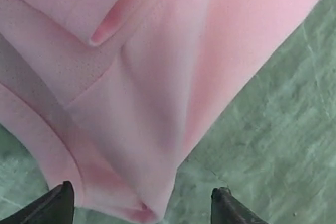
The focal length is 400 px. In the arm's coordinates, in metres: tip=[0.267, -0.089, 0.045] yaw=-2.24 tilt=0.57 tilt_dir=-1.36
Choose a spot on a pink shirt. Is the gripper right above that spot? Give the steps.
Pink shirt: pixel (169, 36)
Spot straight below the gripper: (125, 171)
Error right in the picture ≈ 0.016 m
Error up in the picture ≈ 0.056 m
Picture right, in the arm's axes = (cos(yaw), sin(yaw)) = (cos(-2.24), sin(-2.24)) = (-0.620, -0.784)
Picture up, in the arm's axes = (-sin(yaw), cos(yaw)) = (0.784, -0.620)
Move = error right * picture right + error up * picture up = 0.016 * (-0.620, -0.784) + 0.056 * (0.784, -0.620) = (0.034, -0.047) m
Goal = tip + move = (0.267, -0.089) + (0.034, -0.047) = (0.301, -0.136) m
Length of the move = sqrt(0.034^2 + (-0.047)^2) = 0.058 m
Lined up (within 0.02 m)? 0.058 >= 0.02, so no
